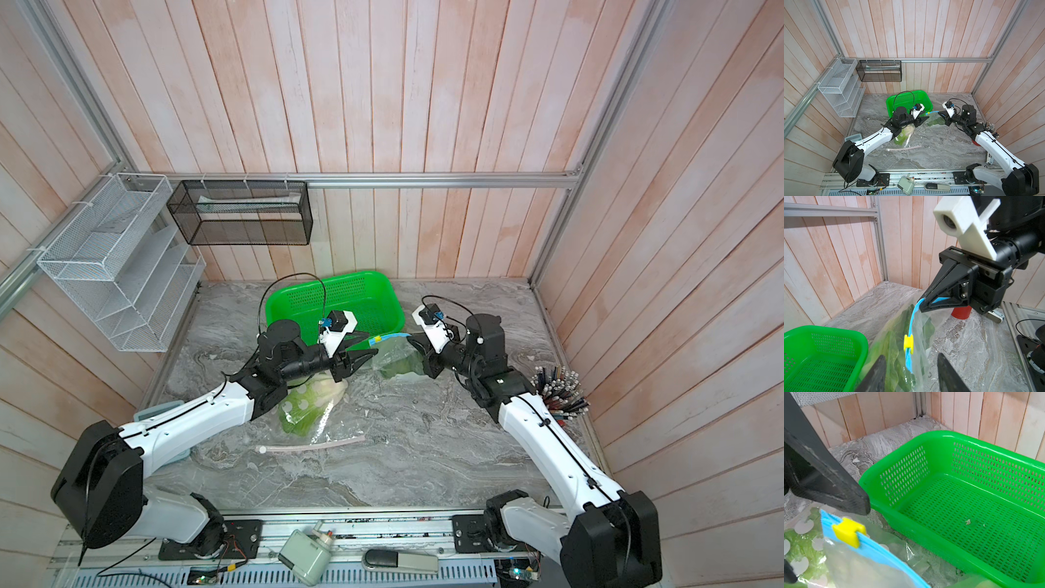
Range to the spot at 1022,492? Reply in plain English. Relative to the camera, the spot at 1022,492 sits at a depth of 46.2 centimetres.
The spot at 959,514 vs the spot at 815,459: is the first one farther from the camera? yes
So how far away from us is the spot at 896,490 in this picture? Reply in plain English. The distance from the camera to the spot at 896,490 is 50.0 centimetres.
From the spot at 1034,552, how far is the spot at 1022,492? Reply in plain English. The spot at 1034,552 and the spot at 1022,492 sit about 13.0 centimetres from each other.
Estimate the real-world distance between the spot at 913,414 and the spot at 959,514. Reply in plain English. The direct distance between the spot at 913,414 and the spot at 959,514 works out to 49.9 centimetres.
